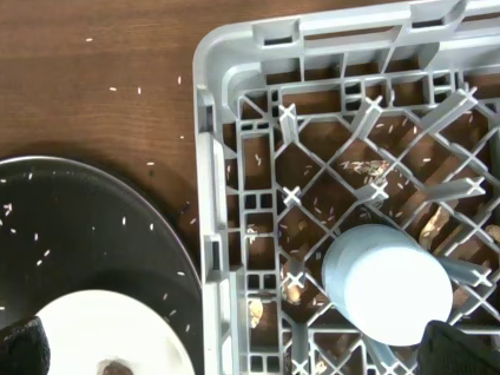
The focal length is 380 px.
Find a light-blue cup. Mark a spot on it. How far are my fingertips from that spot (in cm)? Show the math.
Where the fingertips would meet: at (227, 339), depth ≈ 9.5 cm
Light-blue cup: at (387, 283), depth ≈ 21.0 cm
Ahead = object depth − fingertip depth = 21.0 − 9.5 = 11.5 cm
Right of the fingertips ≈ 8.8 cm
Down from the fingertips ≈ 1.2 cm
Distance = √(ahead² + right² + down²) = √(11.5² + 8.8² + 1.2²) = 14.5 cm
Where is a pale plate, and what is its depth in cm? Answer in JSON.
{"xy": [104, 328], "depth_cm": 35.3}
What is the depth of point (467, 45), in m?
0.259
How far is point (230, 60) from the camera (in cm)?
27.5
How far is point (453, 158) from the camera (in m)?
0.301
